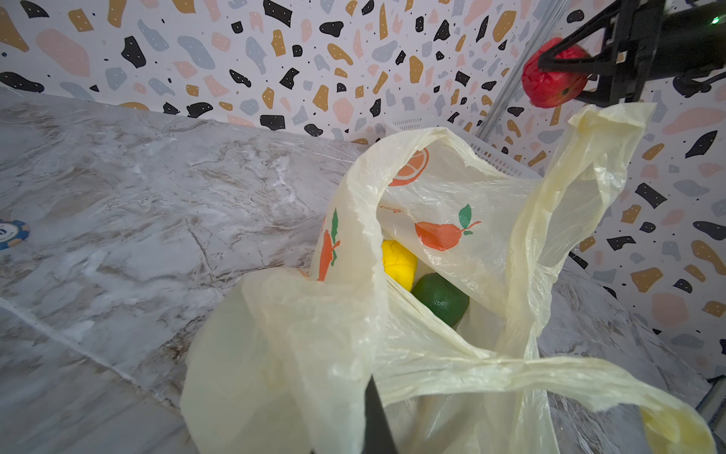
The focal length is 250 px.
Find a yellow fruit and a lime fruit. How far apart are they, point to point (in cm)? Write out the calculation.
Yellow fruit: pixel (399, 260), depth ≈ 31.0 cm
Lime fruit: pixel (439, 295), depth ≈ 30.1 cm
Difference in the image plane ≈ 5.9 cm
Depth difference = 31.0 - 30.1 = 0.9 cm
Straight-line distance = √(difference in the image plane² + depth difference²) = √(5.9² + 0.9²) = 6.0 cm
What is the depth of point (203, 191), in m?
0.378
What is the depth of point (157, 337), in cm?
23.4
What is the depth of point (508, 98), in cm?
78.5
